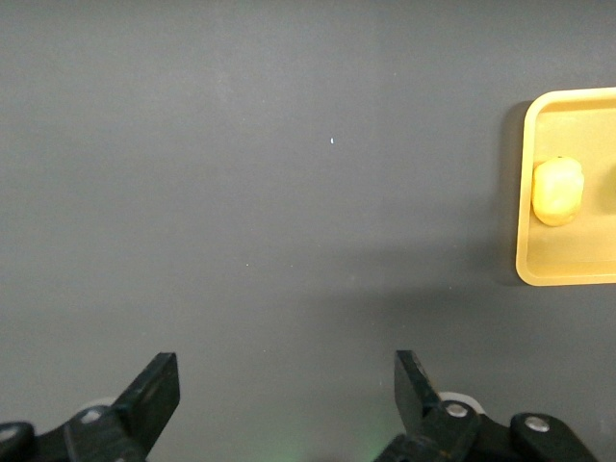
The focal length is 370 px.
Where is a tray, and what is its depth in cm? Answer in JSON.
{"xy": [572, 122], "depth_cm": 50.5}
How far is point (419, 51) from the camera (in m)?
0.494
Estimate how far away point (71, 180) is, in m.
0.547
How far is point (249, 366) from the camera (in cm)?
60.5
